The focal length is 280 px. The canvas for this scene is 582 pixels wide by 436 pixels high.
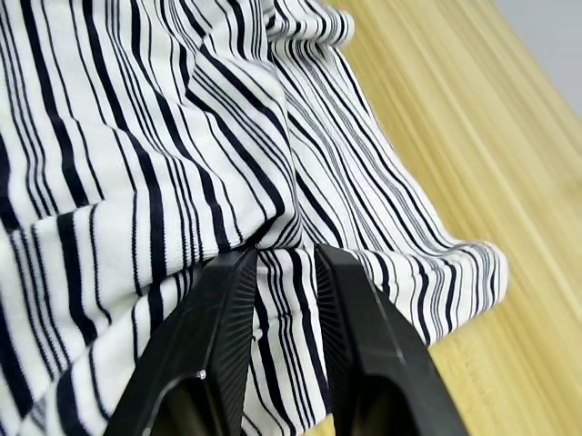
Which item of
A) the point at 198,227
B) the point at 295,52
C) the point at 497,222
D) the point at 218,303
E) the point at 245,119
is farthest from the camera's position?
the point at 497,222

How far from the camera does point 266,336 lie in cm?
10.1

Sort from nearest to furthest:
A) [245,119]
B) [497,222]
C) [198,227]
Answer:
[198,227]
[245,119]
[497,222]

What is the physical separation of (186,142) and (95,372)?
0.274ft

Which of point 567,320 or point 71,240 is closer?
point 71,240

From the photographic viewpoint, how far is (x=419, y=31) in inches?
12.47

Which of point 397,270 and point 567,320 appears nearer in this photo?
point 397,270

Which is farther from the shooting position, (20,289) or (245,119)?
(245,119)

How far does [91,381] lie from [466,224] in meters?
0.218

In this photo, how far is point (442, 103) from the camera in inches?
10.29

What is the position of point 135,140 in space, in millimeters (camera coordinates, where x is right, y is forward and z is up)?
(-56, 100, 34)

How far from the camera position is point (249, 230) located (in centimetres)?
9.4

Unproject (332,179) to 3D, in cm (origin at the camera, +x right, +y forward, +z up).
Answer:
(2.3, 14.7, 2.9)

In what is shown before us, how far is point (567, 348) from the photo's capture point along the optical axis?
185 mm

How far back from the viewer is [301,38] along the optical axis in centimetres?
16.6

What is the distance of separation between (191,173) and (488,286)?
0.543ft

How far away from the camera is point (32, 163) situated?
8.3 centimetres

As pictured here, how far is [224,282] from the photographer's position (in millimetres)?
72

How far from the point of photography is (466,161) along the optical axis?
0.233 m

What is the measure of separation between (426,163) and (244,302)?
0.606 ft

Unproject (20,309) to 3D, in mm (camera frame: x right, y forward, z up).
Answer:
(-68, 69, -19)

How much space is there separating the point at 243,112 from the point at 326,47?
0.354ft

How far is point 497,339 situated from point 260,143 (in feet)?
0.543
